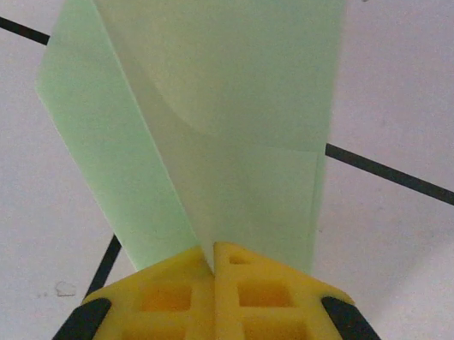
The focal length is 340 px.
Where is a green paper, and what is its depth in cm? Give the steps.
Location: (212, 29)
Edges: (41, 95), (330, 99)
Size in the image = √((330 − 41)² + (99 − 95)²) = 289 px
Real size ≈ 9.7 cm
Distance = focal length × real size / size in the image = 340 × 9.7 / 289 = 11.4 cm
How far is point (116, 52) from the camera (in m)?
0.115
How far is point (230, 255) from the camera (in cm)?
8.1
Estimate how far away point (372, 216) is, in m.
0.101
